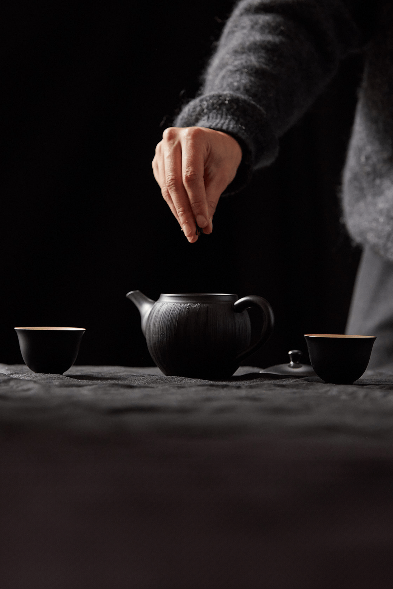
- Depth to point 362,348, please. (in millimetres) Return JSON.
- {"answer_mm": 853}
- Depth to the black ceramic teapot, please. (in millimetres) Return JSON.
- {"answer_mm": 887}
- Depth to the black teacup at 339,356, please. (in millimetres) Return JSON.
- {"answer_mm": 852}
